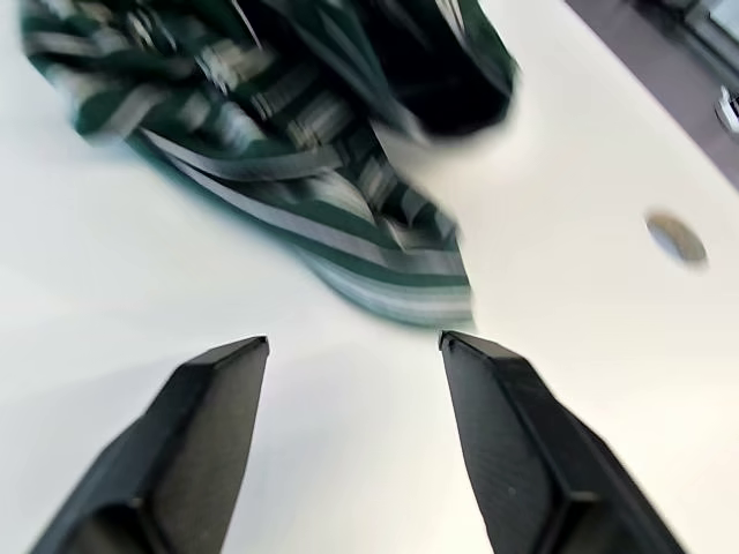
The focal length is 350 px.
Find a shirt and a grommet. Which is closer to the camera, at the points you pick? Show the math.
Shirt: at (311, 173), depth ≈ 18.2 cm
Grommet: at (676, 237), depth ≈ 27.4 cm
Comparison: 18.2 < 27.4
Closer to the camera: shirt
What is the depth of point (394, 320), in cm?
17.4
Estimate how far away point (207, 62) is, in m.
0.19
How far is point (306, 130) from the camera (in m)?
0.19
